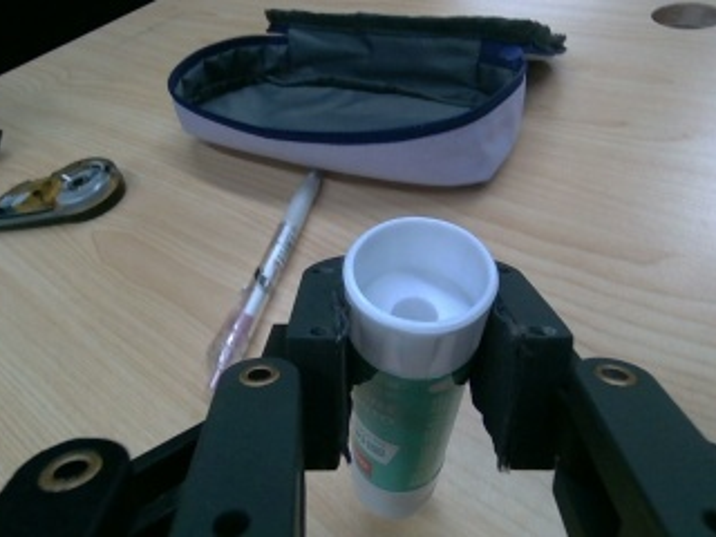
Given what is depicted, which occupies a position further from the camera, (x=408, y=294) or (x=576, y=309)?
(x=576, y=309)

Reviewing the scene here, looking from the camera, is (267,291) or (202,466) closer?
(202,466)

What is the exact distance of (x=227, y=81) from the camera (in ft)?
1.17

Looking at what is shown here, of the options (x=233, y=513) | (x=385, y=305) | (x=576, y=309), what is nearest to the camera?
(x=233, y=513)

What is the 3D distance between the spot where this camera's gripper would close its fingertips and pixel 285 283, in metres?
0.14

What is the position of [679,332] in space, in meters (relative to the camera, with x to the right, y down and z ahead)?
(0.126, 0.025, 0.187)

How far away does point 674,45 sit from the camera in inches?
13.12

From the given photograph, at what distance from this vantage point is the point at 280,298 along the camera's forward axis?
0.23 meters

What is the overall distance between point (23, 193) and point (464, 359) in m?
0.32

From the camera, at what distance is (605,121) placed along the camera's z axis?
0.29 meters

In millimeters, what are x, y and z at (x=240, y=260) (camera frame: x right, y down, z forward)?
(-61, -4, 255)

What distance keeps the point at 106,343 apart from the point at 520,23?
27.9 cm

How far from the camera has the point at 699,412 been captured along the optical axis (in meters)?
0.17

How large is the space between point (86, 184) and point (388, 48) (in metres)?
0.21

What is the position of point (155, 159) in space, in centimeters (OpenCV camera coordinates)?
(-13.9, -7.5, 33.6)

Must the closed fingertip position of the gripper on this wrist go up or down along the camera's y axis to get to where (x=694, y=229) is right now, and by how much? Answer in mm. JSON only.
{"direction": "up", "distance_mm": 25}

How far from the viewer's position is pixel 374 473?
0.386 feet

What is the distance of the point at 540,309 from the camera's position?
0.263ft

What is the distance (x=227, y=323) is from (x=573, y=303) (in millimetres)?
152

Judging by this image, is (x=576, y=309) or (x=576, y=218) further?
(x=576, y=218)

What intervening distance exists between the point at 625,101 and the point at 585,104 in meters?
0.02

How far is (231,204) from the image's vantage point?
28.8cm

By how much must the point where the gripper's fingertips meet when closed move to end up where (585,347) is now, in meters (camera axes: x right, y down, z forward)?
(0.078, 0.025, 0.077)

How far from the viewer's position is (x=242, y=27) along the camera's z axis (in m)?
0.48

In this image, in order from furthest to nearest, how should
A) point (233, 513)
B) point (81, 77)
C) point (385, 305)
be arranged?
point (81, 77)
point (385, 305)
point (233, 513)

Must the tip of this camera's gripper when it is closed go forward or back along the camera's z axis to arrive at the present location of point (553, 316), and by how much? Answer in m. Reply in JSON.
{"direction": "back", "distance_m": 0.034}

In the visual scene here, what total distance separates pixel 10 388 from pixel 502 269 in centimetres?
23.0
